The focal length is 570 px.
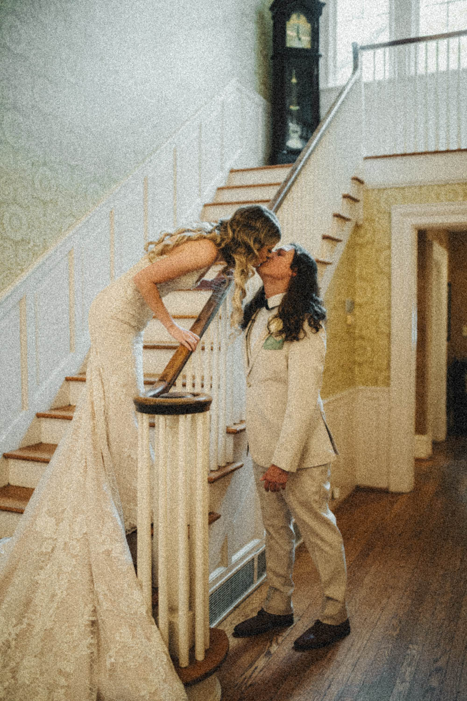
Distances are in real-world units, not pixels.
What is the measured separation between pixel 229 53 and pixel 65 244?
2982mm

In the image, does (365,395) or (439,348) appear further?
(439,348)

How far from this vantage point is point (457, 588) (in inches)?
112

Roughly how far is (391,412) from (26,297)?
117 inches

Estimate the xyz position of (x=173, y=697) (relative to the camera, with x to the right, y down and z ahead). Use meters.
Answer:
(-0.17, 0.99, 1.63)

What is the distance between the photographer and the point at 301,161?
3205 millimetres

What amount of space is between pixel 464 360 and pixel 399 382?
3284mm

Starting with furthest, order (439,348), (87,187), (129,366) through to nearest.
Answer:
1. (439,348)
2. (87,187)
3. (129,366)

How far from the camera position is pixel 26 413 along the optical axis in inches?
118

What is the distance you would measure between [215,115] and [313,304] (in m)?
3.37

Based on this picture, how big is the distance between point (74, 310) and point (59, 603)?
76.6 inches

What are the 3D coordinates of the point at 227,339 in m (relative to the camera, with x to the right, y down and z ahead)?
(-0.03, -0.05, 2.49)

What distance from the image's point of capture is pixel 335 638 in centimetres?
234

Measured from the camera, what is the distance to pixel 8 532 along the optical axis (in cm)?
254

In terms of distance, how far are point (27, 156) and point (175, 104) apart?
1744 mm

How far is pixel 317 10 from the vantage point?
5.68m

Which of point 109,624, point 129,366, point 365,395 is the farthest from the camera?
point 365,395

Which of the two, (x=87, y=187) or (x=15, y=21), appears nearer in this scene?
(x=15, y=21)

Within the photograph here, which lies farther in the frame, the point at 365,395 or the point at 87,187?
the point at 365,395

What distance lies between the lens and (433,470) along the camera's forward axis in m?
5.23

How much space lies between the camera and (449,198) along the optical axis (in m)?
4.39

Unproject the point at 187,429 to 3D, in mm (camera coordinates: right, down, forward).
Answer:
(-140, 240, 1737)

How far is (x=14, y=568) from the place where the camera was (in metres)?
1.87
